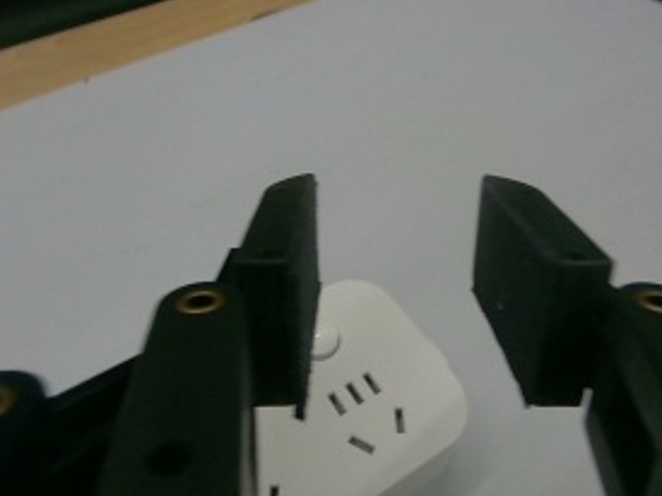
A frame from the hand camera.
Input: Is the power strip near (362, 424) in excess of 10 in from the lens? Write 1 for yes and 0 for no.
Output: 0
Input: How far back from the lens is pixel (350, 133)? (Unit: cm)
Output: approximately 29.0 cm
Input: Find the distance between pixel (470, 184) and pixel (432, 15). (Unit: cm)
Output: approximately 18.2 cm
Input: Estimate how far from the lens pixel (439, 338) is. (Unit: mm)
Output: approximately 209 mm
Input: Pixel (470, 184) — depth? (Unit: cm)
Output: approximately 26.7 cm
